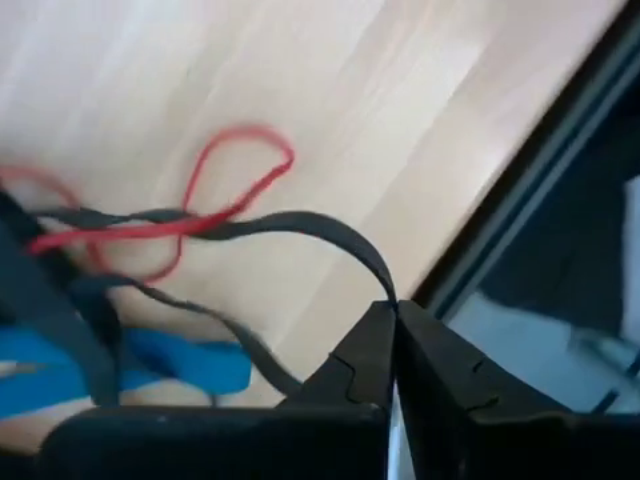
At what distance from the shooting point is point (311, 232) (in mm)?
194

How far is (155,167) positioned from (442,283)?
145 millimetres

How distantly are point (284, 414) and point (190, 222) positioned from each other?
0.504 ft

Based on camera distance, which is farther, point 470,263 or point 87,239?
point 470,263

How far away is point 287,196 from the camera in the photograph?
185 mm

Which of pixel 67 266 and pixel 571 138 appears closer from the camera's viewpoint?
pixel 67 266

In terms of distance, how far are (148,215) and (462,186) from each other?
0.458ft

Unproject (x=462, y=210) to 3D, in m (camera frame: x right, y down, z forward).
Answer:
(0.070, -0.015, 0.208)

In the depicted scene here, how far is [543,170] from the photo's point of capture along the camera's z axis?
0.207 metres

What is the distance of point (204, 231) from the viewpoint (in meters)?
0.182

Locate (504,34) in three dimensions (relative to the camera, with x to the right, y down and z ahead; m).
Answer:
(0.079, -0.088, 0.180)

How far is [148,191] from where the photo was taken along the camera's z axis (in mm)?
172

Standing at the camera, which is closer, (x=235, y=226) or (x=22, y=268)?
(x=22, y=268)

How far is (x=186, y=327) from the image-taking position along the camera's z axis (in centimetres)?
19.8

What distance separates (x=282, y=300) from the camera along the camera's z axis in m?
0.204

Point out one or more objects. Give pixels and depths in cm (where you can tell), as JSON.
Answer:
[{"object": "dark frame rail", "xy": [535, 187], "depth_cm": 20.8}, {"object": "red band", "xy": [236, 168]}, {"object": "blue band", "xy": [30, 343]}, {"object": "black band", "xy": [311, 230]}]

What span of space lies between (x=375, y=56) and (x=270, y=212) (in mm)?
77

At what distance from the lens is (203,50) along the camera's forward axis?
157mm
